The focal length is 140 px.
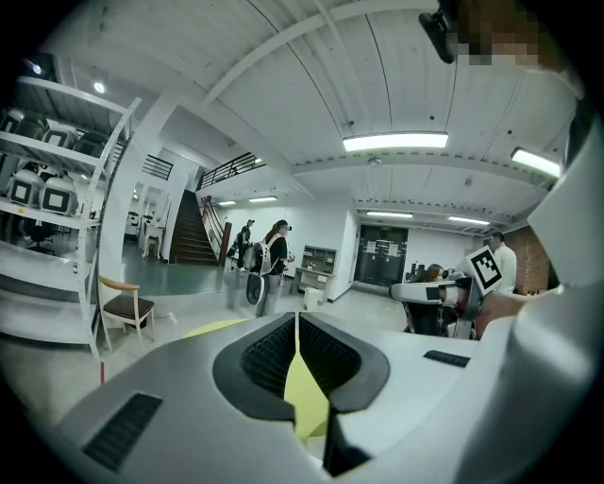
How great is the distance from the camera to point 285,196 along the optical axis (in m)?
4.49

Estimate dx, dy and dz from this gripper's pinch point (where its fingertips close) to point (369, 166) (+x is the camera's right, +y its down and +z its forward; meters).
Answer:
(1.150, -1.310, 1.965)

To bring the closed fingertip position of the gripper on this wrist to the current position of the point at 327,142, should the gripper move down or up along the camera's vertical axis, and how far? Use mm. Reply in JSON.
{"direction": "up", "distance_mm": 1654}

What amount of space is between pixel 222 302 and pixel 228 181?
388.8 cm

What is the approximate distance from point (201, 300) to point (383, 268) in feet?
18.91

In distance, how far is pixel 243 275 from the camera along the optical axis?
341.6cm

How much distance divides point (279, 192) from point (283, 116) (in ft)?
9.64

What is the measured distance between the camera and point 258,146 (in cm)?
209.4

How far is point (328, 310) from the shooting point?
282.9 centimetres

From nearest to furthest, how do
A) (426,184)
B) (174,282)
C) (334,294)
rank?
(174,282), (426,184), (334,294)

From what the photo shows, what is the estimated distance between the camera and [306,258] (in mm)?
3743

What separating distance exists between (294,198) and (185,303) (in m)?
3.81

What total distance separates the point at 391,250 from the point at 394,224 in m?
1.00

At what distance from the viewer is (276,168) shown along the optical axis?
8.552ft

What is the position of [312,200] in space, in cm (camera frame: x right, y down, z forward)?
(37.4, -119.2, 399.1)

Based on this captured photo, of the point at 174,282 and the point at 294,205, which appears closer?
the point at 174,282

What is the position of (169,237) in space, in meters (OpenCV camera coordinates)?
(-2.976, -0.106, 2.589)

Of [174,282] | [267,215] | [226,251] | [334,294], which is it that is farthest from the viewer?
[267,215]

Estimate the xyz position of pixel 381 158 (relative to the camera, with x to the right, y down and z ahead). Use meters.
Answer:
(1.342, -1.379, 1.954)

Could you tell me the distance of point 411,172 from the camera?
2.11 metres

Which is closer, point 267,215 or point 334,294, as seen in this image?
point 334,294

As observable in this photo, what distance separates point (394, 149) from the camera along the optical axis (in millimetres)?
1751

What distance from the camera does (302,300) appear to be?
321.0 centimetres

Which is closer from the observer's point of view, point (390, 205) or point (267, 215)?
point (390, 205)

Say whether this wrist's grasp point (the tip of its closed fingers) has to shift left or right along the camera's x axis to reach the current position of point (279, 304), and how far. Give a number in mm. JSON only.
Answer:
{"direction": "left", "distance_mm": 409}

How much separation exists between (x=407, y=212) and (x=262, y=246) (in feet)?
12.75

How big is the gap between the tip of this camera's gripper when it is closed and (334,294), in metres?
3.65
